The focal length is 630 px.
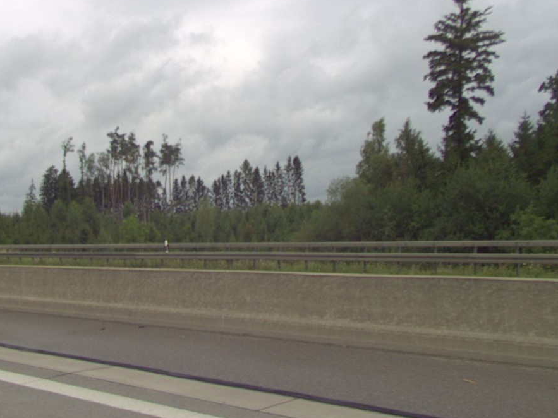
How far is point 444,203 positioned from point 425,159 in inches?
232

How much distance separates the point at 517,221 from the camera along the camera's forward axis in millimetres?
44467

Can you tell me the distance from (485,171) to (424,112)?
17.9 meters

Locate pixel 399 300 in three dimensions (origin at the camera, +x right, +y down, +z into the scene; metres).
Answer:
(1.42, 1.09, 8.01)

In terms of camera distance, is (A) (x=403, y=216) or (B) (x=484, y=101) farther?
(B) (x=484, y=101)

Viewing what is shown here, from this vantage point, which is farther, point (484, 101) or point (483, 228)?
point (484, 101)

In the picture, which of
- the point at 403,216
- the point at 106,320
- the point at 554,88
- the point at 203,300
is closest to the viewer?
the point at 203,300

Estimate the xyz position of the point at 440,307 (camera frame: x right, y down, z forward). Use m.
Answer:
(1.83, 1.12, 7.71)

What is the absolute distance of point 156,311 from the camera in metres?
9.86

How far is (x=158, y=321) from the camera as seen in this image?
385 inches

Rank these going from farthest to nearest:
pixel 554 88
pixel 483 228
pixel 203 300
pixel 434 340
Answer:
pixel 554 88 > pixel 483 228 > pixel 203 300 > pixel 434 340

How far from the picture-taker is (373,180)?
190 feet

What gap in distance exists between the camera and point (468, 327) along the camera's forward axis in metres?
7.51

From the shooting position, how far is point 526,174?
50289mm

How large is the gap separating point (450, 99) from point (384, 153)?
957cm

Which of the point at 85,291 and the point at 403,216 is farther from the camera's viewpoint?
the point at 403,216

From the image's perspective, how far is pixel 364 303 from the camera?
8.19 m

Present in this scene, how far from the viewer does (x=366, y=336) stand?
8.07 meters

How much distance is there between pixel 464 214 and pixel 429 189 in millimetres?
7417

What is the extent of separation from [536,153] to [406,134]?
579 inches

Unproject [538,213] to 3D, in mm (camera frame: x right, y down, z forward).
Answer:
(16045, 374, 43361)

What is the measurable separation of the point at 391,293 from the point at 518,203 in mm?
39279

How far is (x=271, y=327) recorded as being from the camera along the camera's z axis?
28.8 feet
